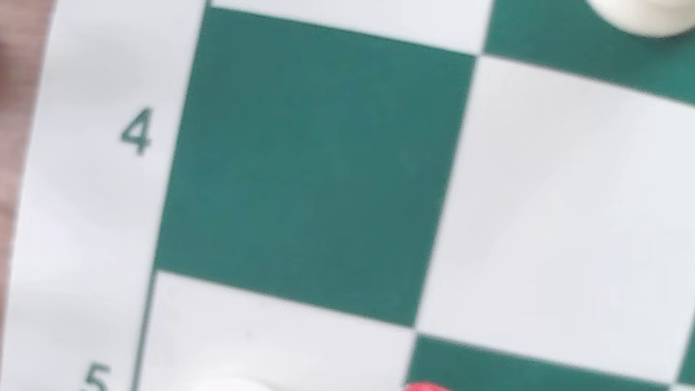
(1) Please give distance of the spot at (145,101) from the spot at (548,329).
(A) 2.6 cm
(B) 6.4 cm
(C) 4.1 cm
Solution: (B) 6.4 cm
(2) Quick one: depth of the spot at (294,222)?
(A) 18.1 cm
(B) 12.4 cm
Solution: (B) 12.4 cm
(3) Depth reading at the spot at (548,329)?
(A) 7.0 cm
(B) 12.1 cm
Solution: (B) 12.1 cm
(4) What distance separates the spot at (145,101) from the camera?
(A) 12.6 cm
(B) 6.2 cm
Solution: (A) 12.6 cm
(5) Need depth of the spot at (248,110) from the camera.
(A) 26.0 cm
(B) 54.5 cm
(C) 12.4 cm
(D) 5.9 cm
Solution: (C) 12.4 cm
